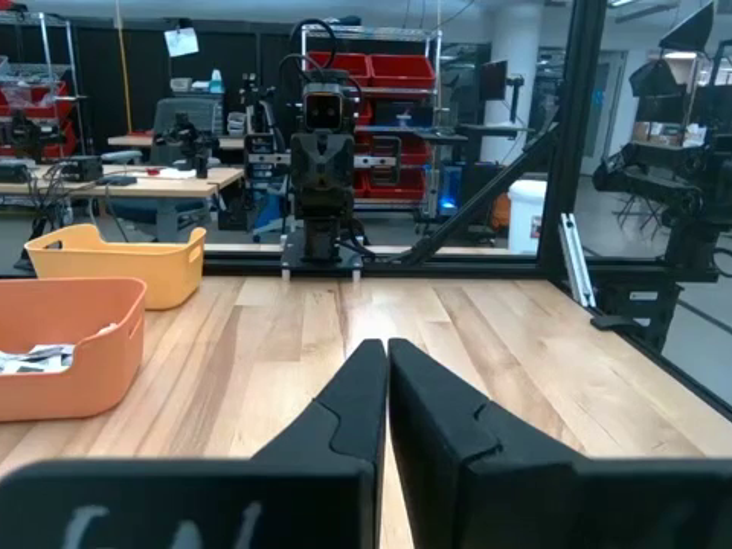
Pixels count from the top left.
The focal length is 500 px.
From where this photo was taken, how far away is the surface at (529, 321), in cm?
63.7 cm

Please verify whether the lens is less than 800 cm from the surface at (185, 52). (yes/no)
yes

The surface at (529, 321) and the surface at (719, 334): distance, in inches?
104.2 in

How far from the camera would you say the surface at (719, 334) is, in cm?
267.9 cm

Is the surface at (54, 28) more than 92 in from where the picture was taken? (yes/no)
yes

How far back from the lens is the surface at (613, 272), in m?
0.795 m

